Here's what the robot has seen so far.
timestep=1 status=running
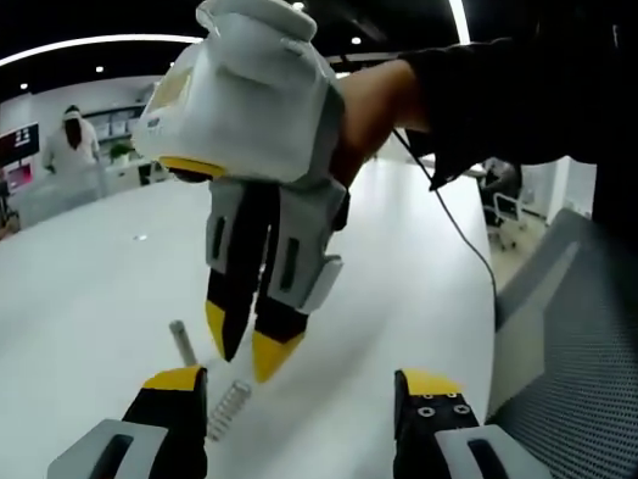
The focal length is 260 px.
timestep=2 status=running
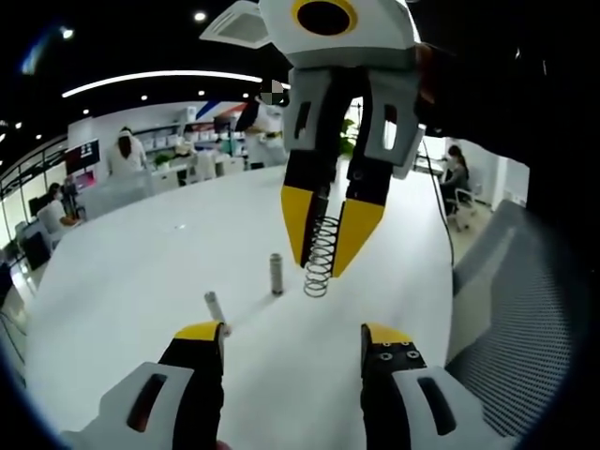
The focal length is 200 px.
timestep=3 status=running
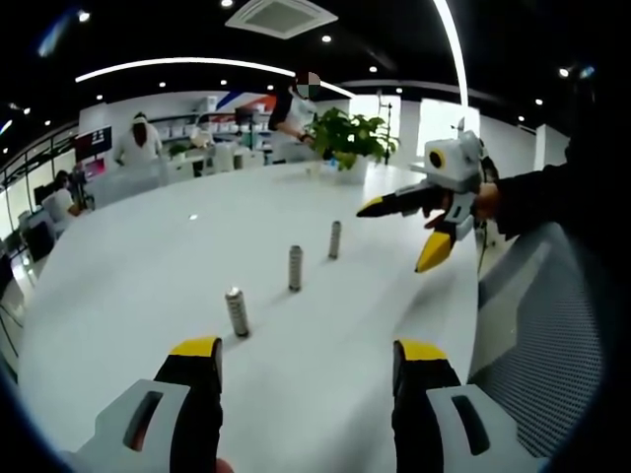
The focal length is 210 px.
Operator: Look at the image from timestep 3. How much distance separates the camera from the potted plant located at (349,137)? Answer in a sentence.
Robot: From where the picture was taken, the potted plant located at (349,137) is about 0.723 m away.
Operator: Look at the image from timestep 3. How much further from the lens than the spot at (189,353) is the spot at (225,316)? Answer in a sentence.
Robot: The additional distance from the camera to the spot at (225,316), beyond the spot at (189,353), is 0.124 m.
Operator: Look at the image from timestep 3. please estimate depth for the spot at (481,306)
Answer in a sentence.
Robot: From the lens, the spot at (481,306) is about 0.244 m away.
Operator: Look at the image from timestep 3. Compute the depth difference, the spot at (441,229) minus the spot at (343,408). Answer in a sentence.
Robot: Depth-wise, the spot at (441,229) exceeds the spot at (343,408) by 0.065 m.
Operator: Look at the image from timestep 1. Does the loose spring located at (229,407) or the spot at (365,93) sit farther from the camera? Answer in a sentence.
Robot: Given the loose spring located at (229,407) and the spot at (365,93), the farther one from the lens is the loose spring located at (229,407).
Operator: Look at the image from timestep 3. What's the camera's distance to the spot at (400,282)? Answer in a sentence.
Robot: The depth of the spot at (400,282) is 0.272 m.
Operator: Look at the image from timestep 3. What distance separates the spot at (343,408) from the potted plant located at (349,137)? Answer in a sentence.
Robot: The 3D distance between the spot at (343,408) and the potted plant located at (349,137) comes to 0.815 m.
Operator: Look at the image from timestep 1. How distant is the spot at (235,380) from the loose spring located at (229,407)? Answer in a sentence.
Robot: Measured point to point, the loose spring located at (229,407) and the spot at (235,380) are 0.026 m apart.
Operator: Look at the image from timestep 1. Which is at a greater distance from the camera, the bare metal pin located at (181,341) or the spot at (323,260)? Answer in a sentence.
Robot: As for the bare metal pin located at (181,341) and the spot at (323,260), the farther away is the bare metal pin located at (181,341).
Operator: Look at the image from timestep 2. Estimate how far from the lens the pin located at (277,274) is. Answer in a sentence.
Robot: The distance between the camera and the pin located at (277,274) comes out to 0.239 m.
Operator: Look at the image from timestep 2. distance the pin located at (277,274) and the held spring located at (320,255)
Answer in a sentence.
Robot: The direct distance between the pin located at (277,274) and the held spring located at (320,255) works out to 0.130 m.
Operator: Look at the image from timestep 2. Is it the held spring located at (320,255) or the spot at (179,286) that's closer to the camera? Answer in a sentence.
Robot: Looking at the held spring located at (320,255) and the spot at (179,286), the camera sits closer to the held spring located at (320,255).
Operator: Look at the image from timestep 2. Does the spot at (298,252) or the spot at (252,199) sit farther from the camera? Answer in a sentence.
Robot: Of the spot at (298,252) and the spot at (252,199), the one sitting further away is the spot at (252,199).
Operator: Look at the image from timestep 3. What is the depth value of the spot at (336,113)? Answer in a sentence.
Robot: The distance from the camera to the spot at (336,113) is 0.732 m.
